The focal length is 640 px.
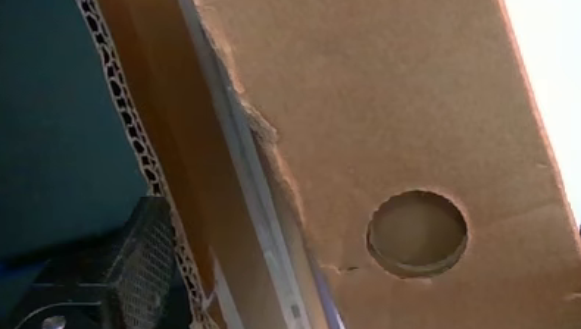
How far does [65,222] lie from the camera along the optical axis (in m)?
0.45

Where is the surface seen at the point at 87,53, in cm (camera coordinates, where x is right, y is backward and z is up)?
(-12.9, -41.6, 7.0)

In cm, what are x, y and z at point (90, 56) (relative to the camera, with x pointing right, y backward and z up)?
(-12.7, -41.7, 6.9)

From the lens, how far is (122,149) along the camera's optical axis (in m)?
0.43

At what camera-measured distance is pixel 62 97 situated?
0.43m

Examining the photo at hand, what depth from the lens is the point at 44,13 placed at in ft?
1.34

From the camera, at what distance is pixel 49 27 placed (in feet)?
1.35

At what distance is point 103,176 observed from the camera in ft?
1.45

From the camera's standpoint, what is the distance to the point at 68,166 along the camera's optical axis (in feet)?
1.44

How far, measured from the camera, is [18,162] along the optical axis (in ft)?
1.45

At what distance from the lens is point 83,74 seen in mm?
421
